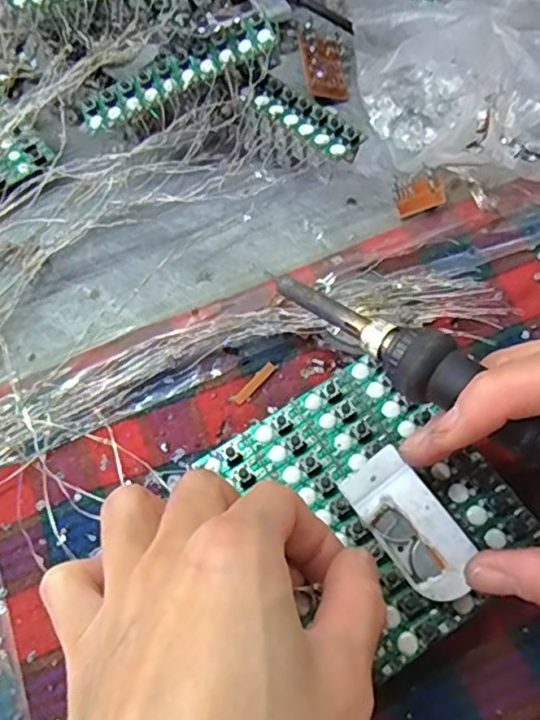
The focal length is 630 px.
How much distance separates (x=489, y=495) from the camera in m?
0.212

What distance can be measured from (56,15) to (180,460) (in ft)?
0.671

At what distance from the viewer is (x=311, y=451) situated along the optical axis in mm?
227

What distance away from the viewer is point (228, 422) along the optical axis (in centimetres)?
24.9

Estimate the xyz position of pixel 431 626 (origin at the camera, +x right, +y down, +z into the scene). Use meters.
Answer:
(0.051, 0.085, 0.196)

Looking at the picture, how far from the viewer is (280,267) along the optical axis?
0.286 meters

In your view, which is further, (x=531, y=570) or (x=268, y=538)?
(x=531, y=570)

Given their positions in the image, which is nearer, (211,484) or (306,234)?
(211,484)

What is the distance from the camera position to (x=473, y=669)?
20.0cm

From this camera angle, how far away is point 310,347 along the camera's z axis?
10.22 inches

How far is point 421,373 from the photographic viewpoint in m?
0.191

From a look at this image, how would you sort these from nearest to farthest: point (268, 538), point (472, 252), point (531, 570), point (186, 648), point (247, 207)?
point (186, 648), point (268, 538), point (531, 570), point (472, 252), point (247, 207)

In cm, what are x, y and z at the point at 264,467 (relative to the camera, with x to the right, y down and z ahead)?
(-0.2, 3.9, 22.5)

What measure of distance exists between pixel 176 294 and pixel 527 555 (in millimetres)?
180

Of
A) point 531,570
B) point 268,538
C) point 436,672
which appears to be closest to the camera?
point 268,538

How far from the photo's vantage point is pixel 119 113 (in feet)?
0.954

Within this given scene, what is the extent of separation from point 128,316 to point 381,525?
145 mm

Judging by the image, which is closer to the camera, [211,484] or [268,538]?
[268,538]

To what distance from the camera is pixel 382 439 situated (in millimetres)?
225

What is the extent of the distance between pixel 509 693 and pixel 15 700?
0.163 m

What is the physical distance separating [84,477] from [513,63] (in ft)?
0.796

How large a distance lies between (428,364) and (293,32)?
0.248 metres

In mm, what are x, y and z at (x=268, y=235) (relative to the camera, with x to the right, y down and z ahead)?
(0, -58, 295)
